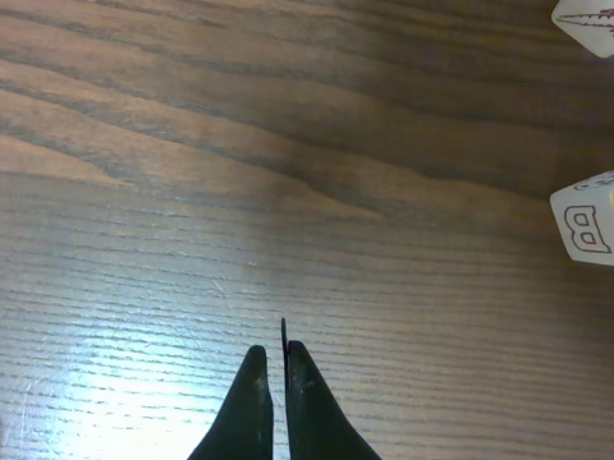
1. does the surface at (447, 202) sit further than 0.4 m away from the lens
no
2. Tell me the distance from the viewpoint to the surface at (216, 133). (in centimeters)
approx. 16.4 cm
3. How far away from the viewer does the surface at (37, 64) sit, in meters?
approx. 0.153 m
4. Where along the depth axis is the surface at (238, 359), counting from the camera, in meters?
approx. 0.169 m
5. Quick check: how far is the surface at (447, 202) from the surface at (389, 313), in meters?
approx. 0.052 m
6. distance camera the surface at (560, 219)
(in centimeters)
approx. 18.1 cm
